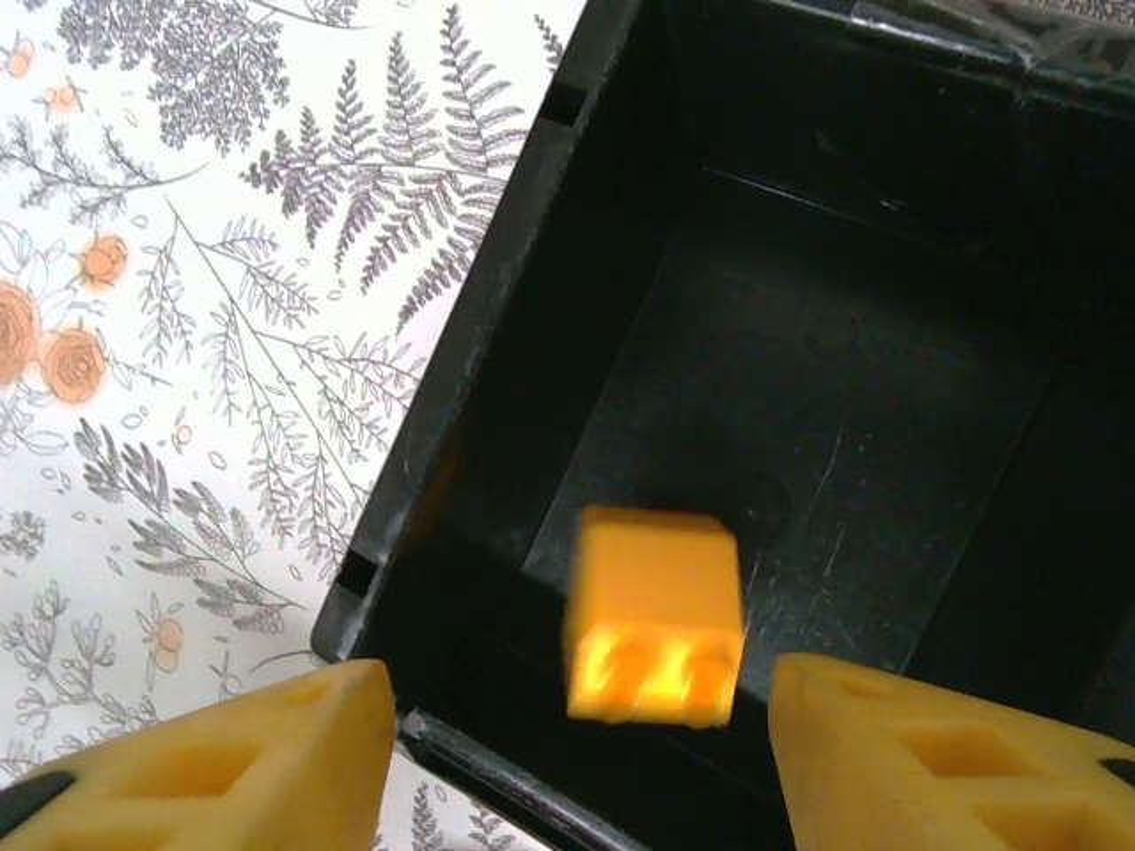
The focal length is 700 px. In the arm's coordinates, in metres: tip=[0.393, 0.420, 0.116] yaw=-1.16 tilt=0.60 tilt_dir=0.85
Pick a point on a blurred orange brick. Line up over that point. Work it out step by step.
Blurred orange brick: pixel (653, 612)
Spot straight below the gripper: (640, 630)
Error right in the picture: about 0.003 m
Error up in the picture: about 0.003 m
Picture right, in the arm's axes = (cos(yaw), sin(yaw)) = (cos(-1.16), sin(-1.16)) = (0.399, -0.917)
Picture up, in the arm's axes = (-sin(yaw), cos(yaw)) = (0.917, 0.399)
Move = error right * picture right + error up * picture up = 0.003 * (0.399, -0.917) + 0.003 * (0.917, 0.399) = (0.004, -0.002) m
Goal = tip + move = (0.393, 0.420) + (0.004, -0.002) = (0.397, 0.418) m
Distance to move = sqrt(0.004^2 + (-0.002)^2) = 0.004 m
Lined up before moving (within 0.02 m)? 0.004 < 0.02, so yes
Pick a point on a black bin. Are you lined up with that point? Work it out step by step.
Black bin: pixel (852, 339)
Spot straight below the gripper: (640, 630)
Error right in the picture: about 0.045 m
Error up in the picture: about 0.064 m
Picture right, in the arm's axes = (cos(yaw), sin(yaw)) = (cos(-1.16), sin(-1.16)) = (0.399, -0.917)
Picture up, in the arm's axes = (-sin(yaw), cos(yaw)) = (0.917, 0.399)
Move = error right * picture right + error up * picture up = 0.045 * (0.399, -0.917) + 0.064 * (0.917, 0.399) = (0.077, -0.016) m
Goal = tip + move = (0.393, 0.420) + (0.077, -0.016) = (0.470, 0.404) m
Distance to move = sqrt(0.077^2 + (-0.016)^2) = 0.079 m
Lined up (within 0.02 m)? 0.079 >= 0.02, so no
